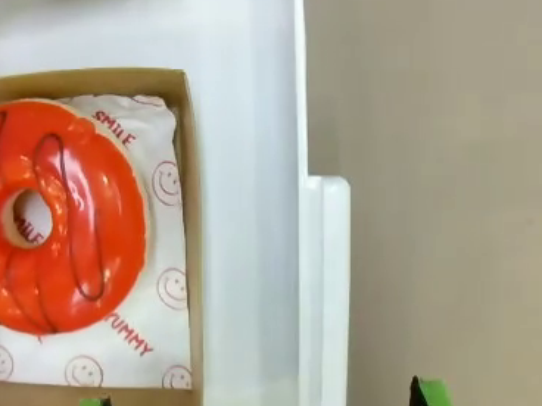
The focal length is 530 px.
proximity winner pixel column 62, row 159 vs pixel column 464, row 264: pixel column 62, row 159
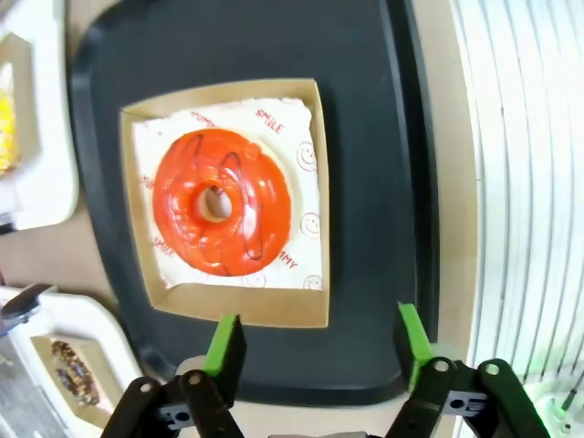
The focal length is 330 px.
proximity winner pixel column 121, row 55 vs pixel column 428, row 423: pixel column 428, row 423
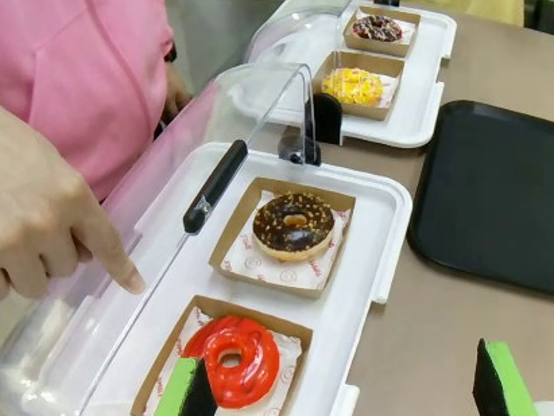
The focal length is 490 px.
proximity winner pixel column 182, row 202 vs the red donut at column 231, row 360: pixel column 182, row 202
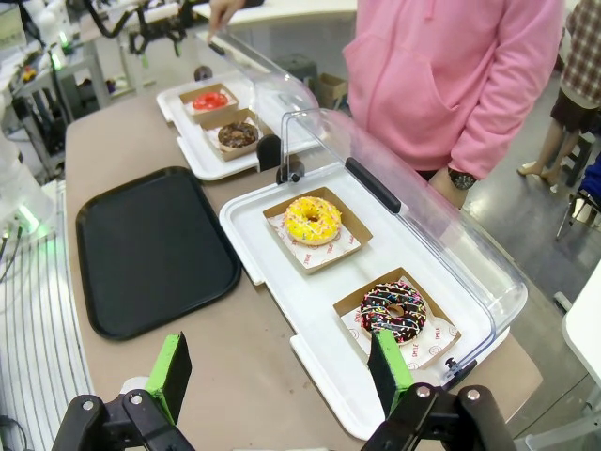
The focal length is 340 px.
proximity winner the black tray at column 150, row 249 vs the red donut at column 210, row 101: the black tray
